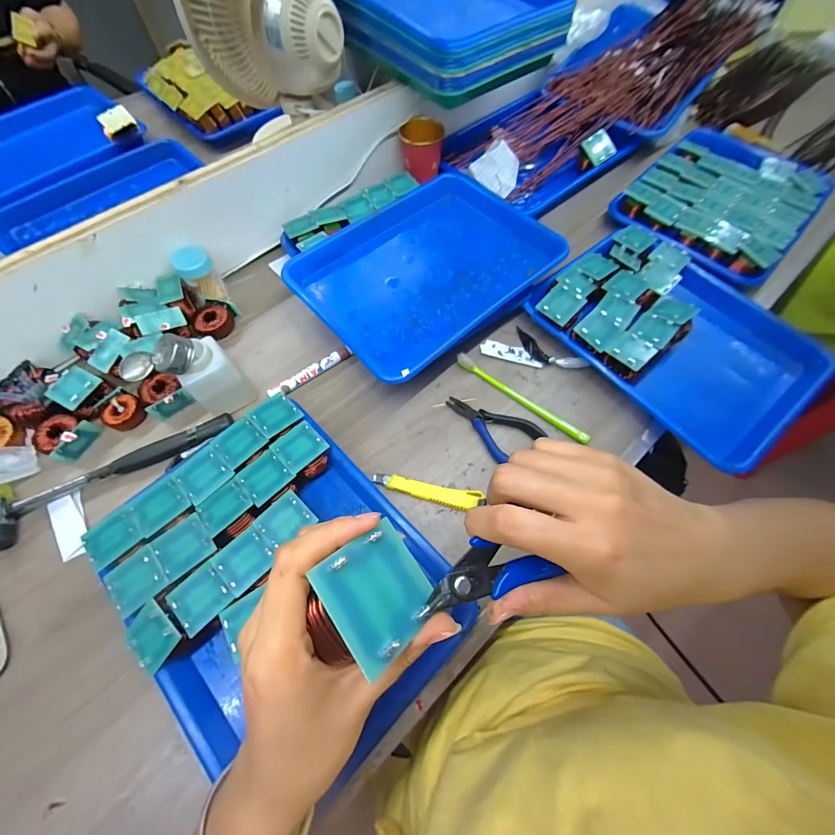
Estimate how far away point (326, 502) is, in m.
0.32
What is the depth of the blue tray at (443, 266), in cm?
50.8
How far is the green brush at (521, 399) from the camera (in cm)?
45.2
